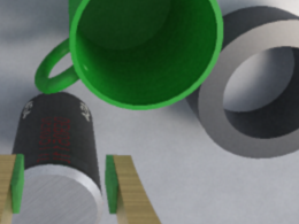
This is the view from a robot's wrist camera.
- the can at (58, 171) depth from viewpoint (m): 0.24
- the mug at (136, 31) distance to camera (m): 0.33
- distance between the mug at (136, 31) and the can at (58, 171) (m): 0.14
- farther one between the point at (292, 154) and the point at (220, 132): point at (292, 154)
- the point at (238, 40) z-depth (m): 0.30
- camera-to-point at (198, 214) distance (m): 0.43
- the point at (198, 214) distance from the point at (238, 40) (m): 0.20
- the point at (292, 154) → the point at (220, 132) length (m): 0.12
